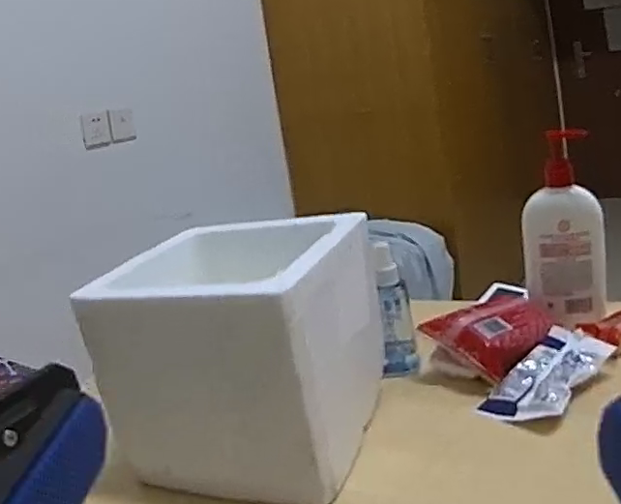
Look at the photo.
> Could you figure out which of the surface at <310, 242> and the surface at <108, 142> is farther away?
surface at <108, 142>
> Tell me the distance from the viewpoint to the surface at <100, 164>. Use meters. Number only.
1.43
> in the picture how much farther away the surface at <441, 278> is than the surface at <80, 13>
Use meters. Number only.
0.47
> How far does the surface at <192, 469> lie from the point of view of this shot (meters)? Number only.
0.40
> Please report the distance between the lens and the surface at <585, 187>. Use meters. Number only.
3.94
